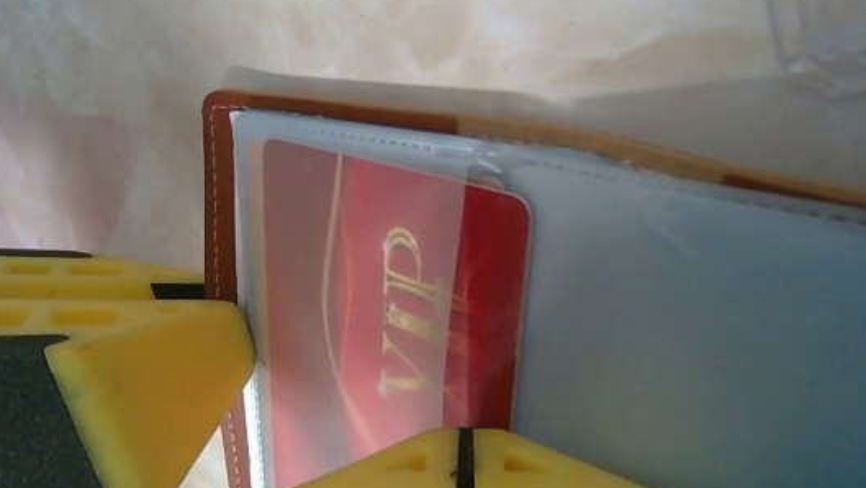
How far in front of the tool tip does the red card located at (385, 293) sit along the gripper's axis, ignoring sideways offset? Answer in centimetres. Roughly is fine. Roughly 2 centimetres ahead of the tips.
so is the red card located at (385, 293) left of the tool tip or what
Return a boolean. true
